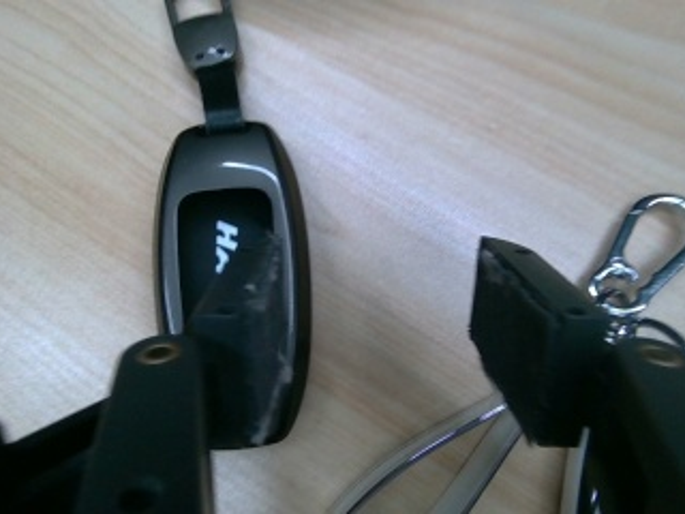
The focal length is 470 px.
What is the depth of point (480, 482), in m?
0.120
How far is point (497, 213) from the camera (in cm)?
14.3
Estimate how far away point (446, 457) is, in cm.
12.2
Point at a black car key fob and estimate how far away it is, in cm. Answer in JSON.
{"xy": [234, 283], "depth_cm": 8.4}
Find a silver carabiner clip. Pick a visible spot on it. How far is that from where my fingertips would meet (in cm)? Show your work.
Where the fingertips would meet: pixel (378, 292), depth ≈ 11.2 cm
Silver carabiner clip: pixel (617, 270), depth ≈ 13.6 cm
Ahead = object depth - fingertip depth = 13.6 - 11.2 = 2.4 cm
Right of the fingertips ≈ 7.3 cm
Down from the fingertips ≈ -0.5 cm
Distance = √(ahead² + right² + down²) = √(2.4² + 7.3² + (-0.5)²) = 7.7 cm
